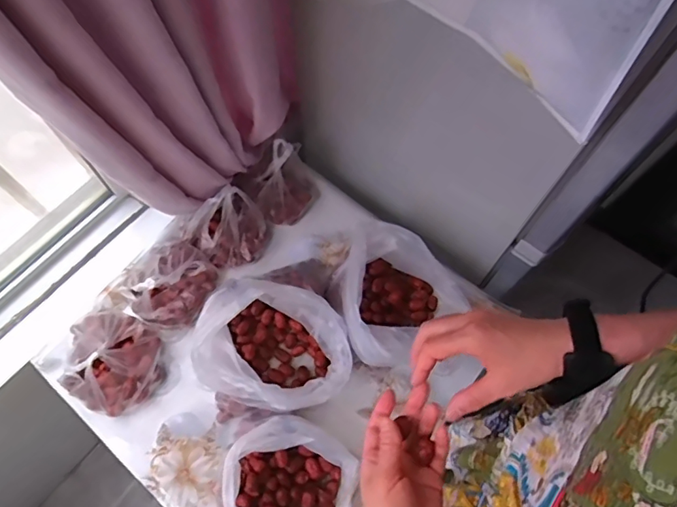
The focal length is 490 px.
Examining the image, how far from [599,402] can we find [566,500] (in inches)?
3.51

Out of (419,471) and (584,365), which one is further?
(419,471)

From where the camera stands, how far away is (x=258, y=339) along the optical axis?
834 mm

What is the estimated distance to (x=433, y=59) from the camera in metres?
0.74

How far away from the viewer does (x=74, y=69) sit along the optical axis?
490 mm

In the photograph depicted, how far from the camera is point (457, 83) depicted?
2.548ft

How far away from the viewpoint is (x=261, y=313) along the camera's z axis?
84.4cm

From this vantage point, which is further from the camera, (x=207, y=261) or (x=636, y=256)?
(x=636, y=256)

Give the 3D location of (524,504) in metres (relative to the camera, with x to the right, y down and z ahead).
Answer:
(0.130, 0.175, 0.340)

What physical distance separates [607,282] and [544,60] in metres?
1.17

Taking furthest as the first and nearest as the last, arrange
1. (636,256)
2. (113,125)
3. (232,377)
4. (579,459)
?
1. (636,256)
2. (232,377)
3. (113,125)
4. (579,459)

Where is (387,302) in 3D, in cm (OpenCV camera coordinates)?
(8.4, 8.3, 82.5)

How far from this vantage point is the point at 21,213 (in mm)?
928

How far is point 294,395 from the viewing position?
72.0 cm

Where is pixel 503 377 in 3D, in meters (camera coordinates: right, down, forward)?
(0.137, 0.103, 0.404)

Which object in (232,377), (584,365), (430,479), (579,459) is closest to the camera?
(579,459)

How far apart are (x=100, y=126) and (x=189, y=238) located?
0.36 metres

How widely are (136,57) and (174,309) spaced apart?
1.418 feet

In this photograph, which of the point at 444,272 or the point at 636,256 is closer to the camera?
the point at 444,272

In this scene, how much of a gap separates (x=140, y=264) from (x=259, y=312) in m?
0.23

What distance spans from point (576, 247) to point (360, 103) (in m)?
0.92

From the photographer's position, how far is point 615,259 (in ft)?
4.84

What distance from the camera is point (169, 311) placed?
2.736 ft
